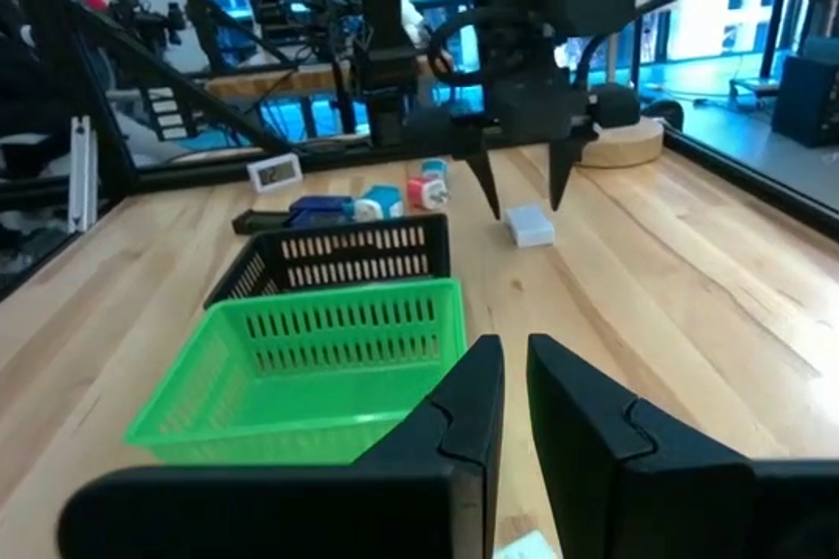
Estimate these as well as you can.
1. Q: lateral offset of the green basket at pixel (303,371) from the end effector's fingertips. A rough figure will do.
left 12 centimetres
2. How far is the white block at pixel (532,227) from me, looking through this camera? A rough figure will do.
47 centimetres
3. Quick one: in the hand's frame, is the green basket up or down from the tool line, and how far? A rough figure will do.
down 12 centimetres
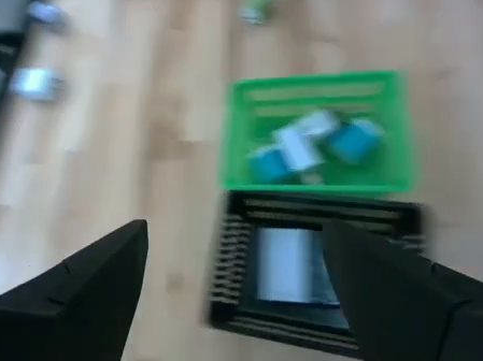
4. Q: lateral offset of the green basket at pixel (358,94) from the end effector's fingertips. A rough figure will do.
right 13 centimetres
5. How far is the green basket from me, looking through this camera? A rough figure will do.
33 centimetres
